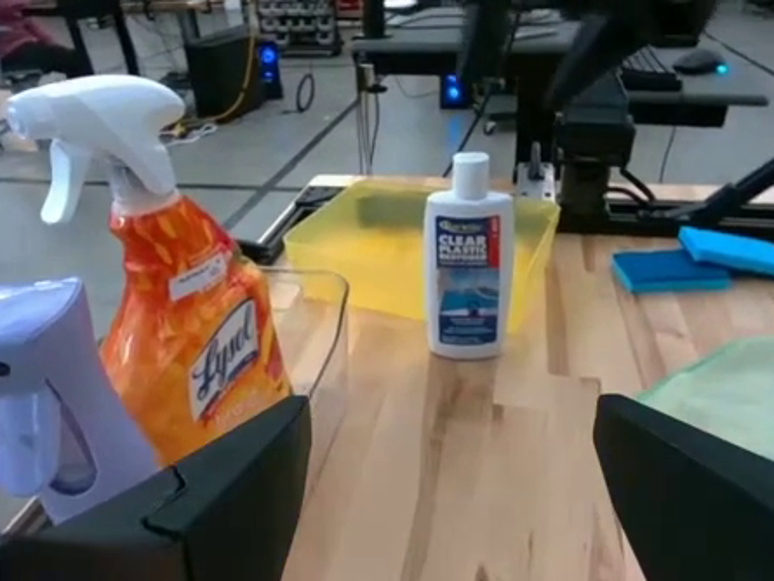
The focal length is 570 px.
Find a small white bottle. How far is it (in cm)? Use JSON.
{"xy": [467, 218], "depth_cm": 42.9}
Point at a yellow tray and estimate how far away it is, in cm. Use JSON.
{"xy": [359, 240], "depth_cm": 69.4}
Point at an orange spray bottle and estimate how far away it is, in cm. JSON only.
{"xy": [193, 362], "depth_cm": 31.2}
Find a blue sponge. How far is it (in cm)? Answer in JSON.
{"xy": [731, 251], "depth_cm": 59.3}
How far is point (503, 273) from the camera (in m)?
0.46
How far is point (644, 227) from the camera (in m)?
0.68
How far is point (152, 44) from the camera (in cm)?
484.4
